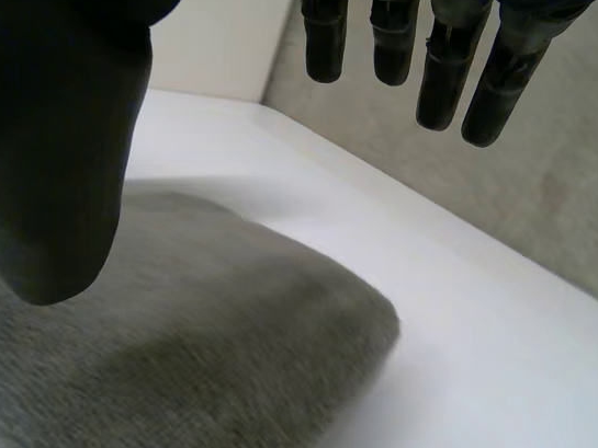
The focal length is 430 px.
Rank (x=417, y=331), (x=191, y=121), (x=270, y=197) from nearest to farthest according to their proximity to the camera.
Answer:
(x=417, y=331)
(x=270, y=197)
(x=191, y=121)

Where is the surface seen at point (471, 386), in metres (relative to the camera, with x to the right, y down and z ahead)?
(0.131, 0.123, 0.321)

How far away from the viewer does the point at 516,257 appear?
626 mm

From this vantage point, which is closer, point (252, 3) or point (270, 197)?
point (270, 197)

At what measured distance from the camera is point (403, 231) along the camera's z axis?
552mm

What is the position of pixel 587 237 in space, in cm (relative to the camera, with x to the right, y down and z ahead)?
(40.2, 1.8, 58.9)

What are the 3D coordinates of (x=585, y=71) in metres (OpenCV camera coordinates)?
(0.384, -0.205, 0.571)

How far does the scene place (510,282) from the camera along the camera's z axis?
1.754 feet

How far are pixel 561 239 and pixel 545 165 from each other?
0.355 feet

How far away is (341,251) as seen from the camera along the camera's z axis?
443 mm

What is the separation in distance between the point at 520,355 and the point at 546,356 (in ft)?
0.124

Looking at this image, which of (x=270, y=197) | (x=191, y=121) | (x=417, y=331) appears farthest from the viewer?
(x=191, y=121)

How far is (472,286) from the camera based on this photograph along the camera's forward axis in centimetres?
47.9

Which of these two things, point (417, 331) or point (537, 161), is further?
point (537, 161)

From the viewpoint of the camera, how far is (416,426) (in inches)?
10.36

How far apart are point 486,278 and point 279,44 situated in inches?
25.42

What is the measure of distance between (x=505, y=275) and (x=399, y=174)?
11.12 inches

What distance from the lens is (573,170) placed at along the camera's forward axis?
59.2 cm

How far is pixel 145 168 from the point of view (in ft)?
1.497

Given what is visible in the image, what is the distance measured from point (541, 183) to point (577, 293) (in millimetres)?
163

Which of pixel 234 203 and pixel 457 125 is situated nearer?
pixel 234 203

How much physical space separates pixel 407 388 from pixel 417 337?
0.066 meters

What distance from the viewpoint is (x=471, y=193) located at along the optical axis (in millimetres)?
688
